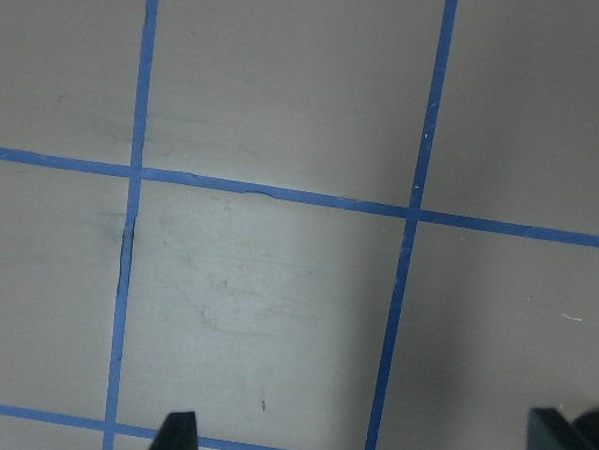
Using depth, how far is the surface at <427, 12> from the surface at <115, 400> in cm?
43.5
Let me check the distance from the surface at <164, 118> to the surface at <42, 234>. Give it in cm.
15.1
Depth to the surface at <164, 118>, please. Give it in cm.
45.9
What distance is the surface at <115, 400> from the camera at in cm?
50.0
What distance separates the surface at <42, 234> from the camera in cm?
48.0
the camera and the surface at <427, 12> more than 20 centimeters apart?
Yes
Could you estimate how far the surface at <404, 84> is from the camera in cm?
44.4
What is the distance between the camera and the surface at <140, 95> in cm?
45.7
